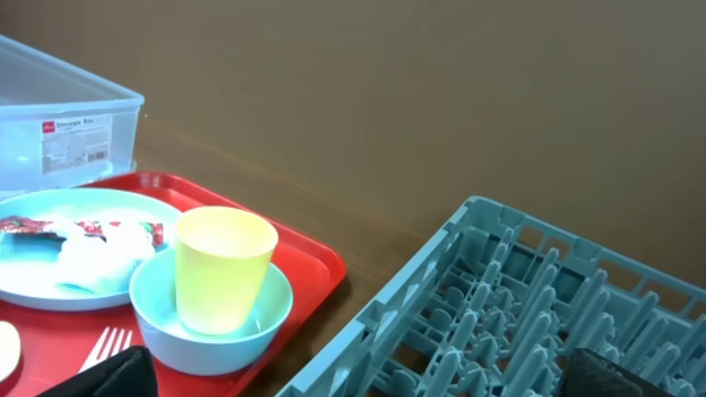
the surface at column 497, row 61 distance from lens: 21.2 in
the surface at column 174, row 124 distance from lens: 30.1 in
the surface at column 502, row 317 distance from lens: 16.8 in
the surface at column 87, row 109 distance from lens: 17.8 in
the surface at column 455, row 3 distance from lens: 21.3 in
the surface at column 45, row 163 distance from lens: 17.3 in
